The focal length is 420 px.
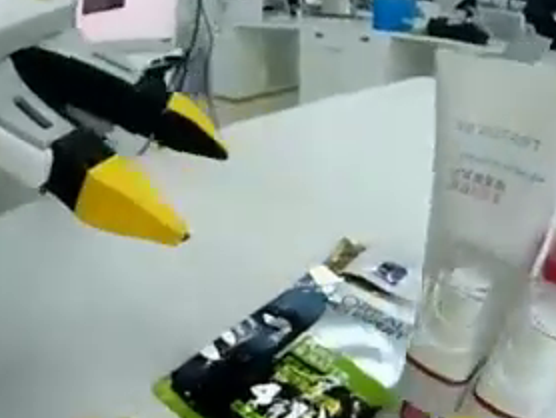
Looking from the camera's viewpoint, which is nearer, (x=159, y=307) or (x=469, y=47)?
(x=159, y=307)

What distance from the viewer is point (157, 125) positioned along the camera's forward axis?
0.763 feet

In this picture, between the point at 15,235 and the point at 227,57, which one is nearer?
the point at 15,235

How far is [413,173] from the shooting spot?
51.0 centimetres

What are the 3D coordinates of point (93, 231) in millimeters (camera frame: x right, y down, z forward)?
(-194, 21, 415)

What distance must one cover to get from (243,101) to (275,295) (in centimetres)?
344.8

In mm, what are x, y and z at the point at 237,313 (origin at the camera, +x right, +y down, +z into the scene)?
(-30, 75, 297)

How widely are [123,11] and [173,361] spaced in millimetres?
664

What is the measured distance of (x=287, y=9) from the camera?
3796 millimetres

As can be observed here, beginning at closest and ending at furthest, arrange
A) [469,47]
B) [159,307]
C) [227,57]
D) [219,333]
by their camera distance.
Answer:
[219,333]
[159,307]
[469,47]
[227,57]

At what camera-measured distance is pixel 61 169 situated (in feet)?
0.531

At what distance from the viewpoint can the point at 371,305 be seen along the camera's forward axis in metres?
0.297

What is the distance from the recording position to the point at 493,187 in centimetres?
14.2

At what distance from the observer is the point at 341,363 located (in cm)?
24.7

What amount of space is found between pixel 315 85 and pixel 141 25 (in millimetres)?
2473

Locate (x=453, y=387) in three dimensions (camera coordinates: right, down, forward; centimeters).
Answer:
(6.6, 6.6, 13.9)

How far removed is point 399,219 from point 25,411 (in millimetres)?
363

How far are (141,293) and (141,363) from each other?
0.077 meters

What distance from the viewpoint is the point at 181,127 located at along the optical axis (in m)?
0.236

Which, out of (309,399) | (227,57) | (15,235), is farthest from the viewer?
(227,57)

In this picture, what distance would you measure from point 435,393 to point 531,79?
122 millimetres

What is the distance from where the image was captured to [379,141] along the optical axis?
2.032 feet

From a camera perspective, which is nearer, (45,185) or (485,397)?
(485,397)
